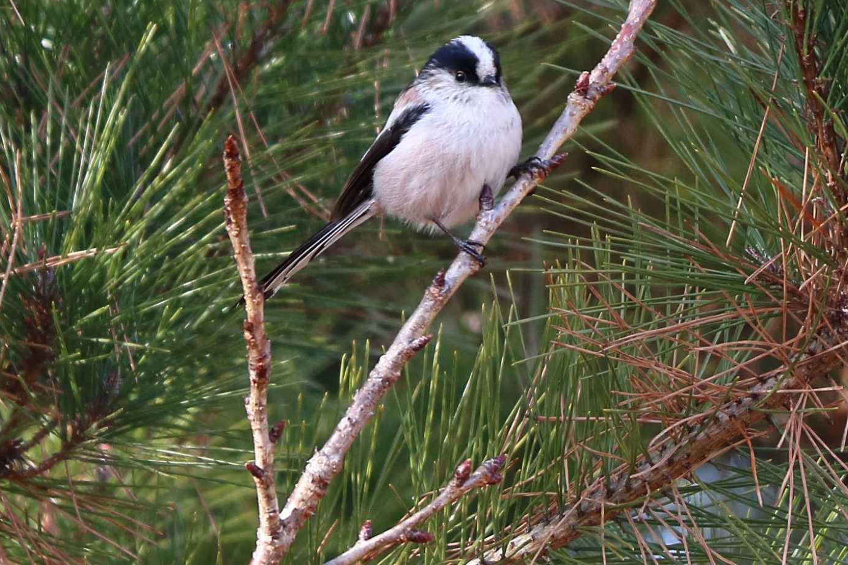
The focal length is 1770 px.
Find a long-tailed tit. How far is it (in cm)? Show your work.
Location: (430, 156)
Opposite edges: (269, 294), (500, 65)
Size in pixels = sqrt((500 - 269)**2 + (294 - 65)**2) = 325 px
Actual size ~ 10.0 cm
Depth = focal length * actual size / size in pixels = 1770 * 10.0 / 325 = 54.5 cm
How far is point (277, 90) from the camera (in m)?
0.457
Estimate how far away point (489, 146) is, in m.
0.529
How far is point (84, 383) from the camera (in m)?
0.413
